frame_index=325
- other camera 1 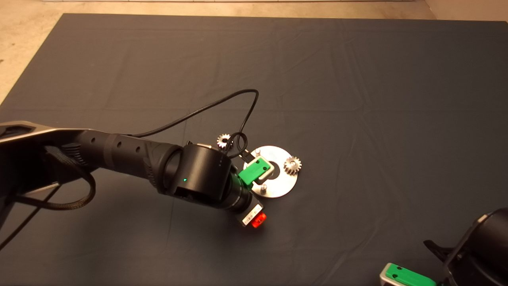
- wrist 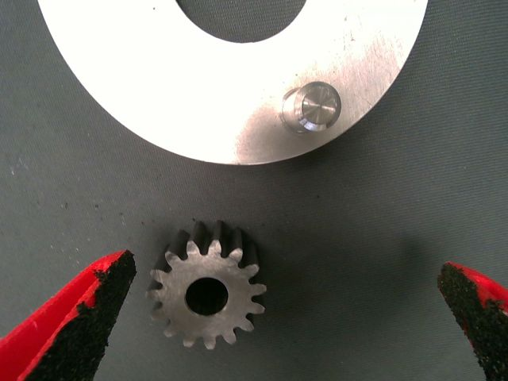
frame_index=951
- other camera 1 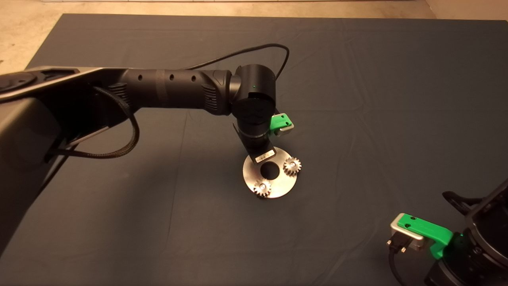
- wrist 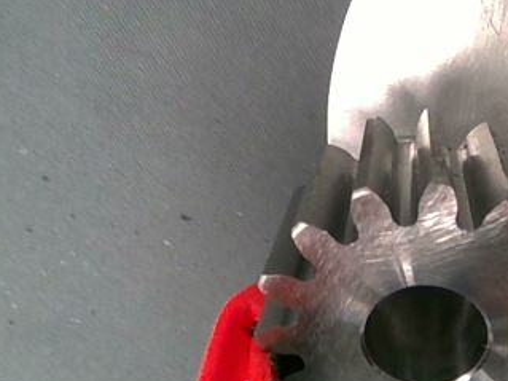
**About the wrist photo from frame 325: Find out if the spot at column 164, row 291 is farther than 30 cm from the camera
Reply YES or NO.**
NO

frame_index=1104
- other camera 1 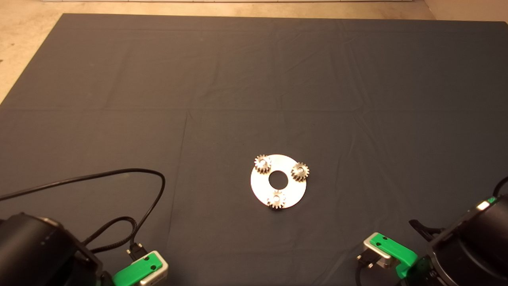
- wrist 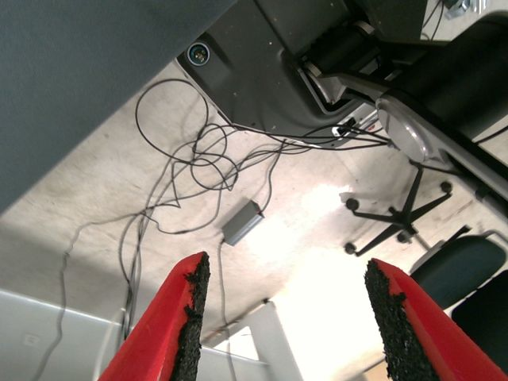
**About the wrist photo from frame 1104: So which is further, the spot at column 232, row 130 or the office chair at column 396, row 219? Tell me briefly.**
The office chair at column 396, row 219 lies farther out.

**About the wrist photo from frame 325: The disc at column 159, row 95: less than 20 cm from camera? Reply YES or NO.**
YES

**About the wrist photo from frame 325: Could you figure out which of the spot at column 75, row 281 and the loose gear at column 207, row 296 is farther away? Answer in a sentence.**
The farther one is the loose gear at column 207, row 296.

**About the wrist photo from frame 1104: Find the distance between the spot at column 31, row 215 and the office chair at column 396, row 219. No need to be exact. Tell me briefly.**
They're about 174 cm apart.

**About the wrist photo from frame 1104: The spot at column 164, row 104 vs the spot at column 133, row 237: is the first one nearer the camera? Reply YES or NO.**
YES

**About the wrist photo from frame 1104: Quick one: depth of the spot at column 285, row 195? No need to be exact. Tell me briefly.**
Around 150 cm.

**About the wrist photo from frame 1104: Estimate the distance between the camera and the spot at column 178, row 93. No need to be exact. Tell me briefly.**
Estimated at 104 cm.

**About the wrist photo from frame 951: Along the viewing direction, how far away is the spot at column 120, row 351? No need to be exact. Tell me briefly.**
It's about 15 cm away.

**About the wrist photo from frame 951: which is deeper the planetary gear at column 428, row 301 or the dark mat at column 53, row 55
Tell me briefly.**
the dark mat

